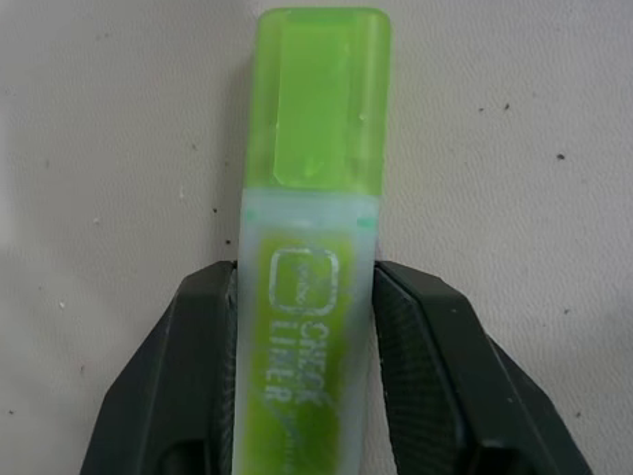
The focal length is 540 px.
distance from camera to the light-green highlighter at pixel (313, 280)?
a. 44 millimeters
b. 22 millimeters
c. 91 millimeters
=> c.
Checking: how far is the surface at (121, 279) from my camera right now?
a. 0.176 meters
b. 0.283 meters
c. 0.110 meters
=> c.
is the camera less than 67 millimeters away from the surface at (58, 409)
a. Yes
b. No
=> b.
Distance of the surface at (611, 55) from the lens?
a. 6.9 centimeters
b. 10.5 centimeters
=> b.
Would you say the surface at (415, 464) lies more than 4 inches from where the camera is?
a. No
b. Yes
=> a.
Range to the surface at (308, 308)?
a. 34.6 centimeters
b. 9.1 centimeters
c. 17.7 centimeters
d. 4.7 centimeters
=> b.
